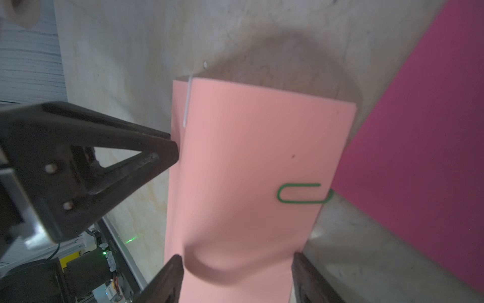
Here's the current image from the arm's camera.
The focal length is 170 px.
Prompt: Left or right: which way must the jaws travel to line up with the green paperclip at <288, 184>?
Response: From what I can see, right.

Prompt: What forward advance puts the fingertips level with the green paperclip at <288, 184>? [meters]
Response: Estimated 0.008 meters.

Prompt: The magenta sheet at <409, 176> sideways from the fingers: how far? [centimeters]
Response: That's 6.1 centimeters to the right.

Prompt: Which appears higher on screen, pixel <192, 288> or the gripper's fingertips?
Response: In the photo, the gripper's fingertips appear higher than pixel <192, 288>.

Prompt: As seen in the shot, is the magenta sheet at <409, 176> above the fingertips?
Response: Yes.

